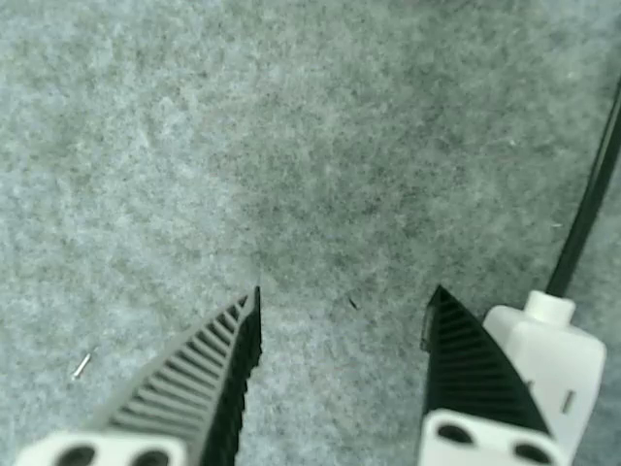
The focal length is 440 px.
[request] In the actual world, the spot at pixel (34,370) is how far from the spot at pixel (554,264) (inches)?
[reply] 5.7 in.
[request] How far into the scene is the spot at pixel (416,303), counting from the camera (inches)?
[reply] 4.6 in.
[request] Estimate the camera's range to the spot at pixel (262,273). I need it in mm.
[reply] 116 mm.
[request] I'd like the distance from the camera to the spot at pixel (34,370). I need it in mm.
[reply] 123 mm.
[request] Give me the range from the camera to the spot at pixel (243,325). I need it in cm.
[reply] 9.6 cm.
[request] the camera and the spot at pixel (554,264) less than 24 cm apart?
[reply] Yes.
